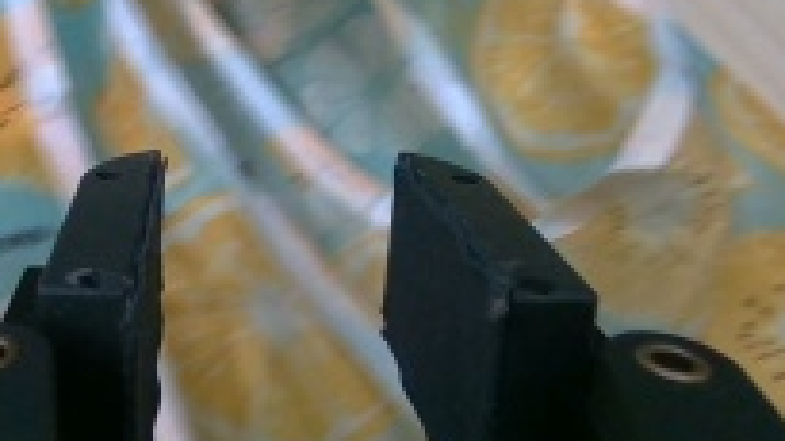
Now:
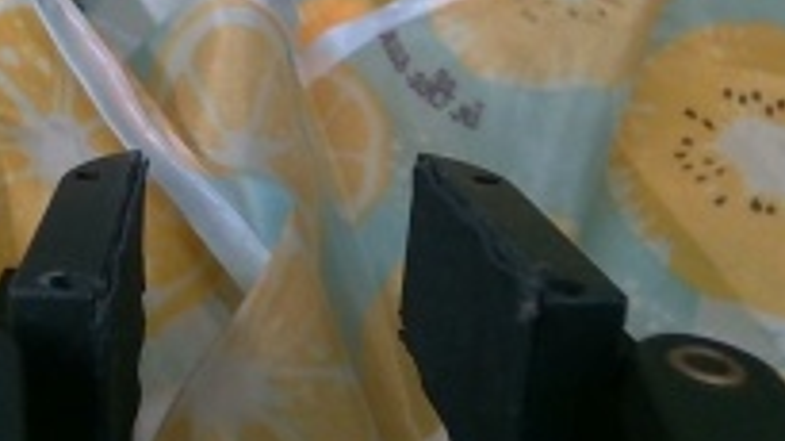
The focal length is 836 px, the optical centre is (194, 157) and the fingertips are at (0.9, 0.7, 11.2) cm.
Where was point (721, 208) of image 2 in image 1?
[780, 383]
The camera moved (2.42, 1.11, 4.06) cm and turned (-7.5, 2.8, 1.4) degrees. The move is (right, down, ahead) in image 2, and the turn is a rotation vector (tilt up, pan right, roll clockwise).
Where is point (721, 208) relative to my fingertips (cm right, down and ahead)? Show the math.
Same point in image 1: (780, 383)
Lens distortion: small
Without the rotation = (780, 383) rotated by (7.5, -2.8, -1.4) degrees = (711, 251)
Shift in y = 251 - 208 = 43 px
Pixels from centre = 251 - 157 = 94 px
Depth = (focal length * move down - pixels from centre * move ahead) / shift = (836 * 1.11 - 94 * 4.06) / 43 = (927.96 - 381.64) / 43 = 546.32 / 43 = 12.7 cm
Right of the camera = (x - centre x) * depth / focal length = (721 - 194) * 12.7 / 836 = 8.0 cm
Down from the camera = (y - centre y) * depth / focal length = (208 - 157) * 12.7 / 836 = 0.8 cm
From the fingertips = (right, down, depth) - fingertips = (8.0, 0.8, 12.7) - (0.9, 0.7, 11.2) = (7.1, 0.1, 1.5) cm
Would closing now pinch that exact spot? no
